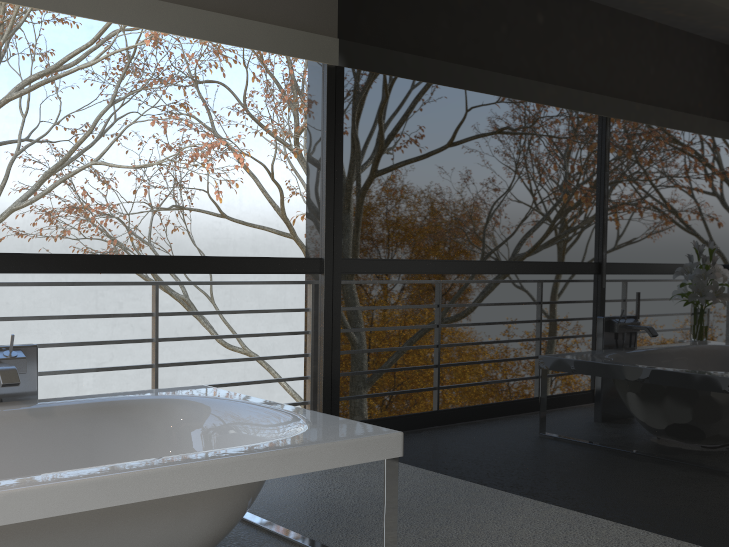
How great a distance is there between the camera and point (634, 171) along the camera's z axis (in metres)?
3.63

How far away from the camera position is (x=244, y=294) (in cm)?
673

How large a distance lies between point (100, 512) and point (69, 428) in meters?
0.94

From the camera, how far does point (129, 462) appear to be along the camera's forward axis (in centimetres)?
243

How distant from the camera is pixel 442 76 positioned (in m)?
4.47

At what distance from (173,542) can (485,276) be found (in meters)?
2.08

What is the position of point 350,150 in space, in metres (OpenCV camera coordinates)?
(-0.08, -0.69, 5.02)

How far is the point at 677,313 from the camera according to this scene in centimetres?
347

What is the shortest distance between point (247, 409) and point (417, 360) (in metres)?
1.38

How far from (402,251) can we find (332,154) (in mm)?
811

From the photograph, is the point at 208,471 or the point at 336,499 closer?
the point at 208,471

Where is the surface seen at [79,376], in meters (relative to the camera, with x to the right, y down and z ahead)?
(-1.84, 0.66, 5.66)

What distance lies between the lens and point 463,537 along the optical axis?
11.3 ft

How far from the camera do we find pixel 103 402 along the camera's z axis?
138 inches

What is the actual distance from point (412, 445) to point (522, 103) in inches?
71.7

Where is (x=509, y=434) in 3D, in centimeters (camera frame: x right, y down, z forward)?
(67, 75, 412)

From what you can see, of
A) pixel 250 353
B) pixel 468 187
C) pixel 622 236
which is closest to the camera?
pixel 622 236

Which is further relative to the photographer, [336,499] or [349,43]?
[349,43]

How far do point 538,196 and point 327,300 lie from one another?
1579 millimetres

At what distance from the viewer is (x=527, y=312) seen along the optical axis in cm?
404

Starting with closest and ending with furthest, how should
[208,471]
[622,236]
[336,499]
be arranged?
[208,471]
[622,236]
[336,499]

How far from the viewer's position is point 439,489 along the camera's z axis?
415 centimetres

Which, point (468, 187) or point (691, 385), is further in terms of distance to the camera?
point (468, 187)
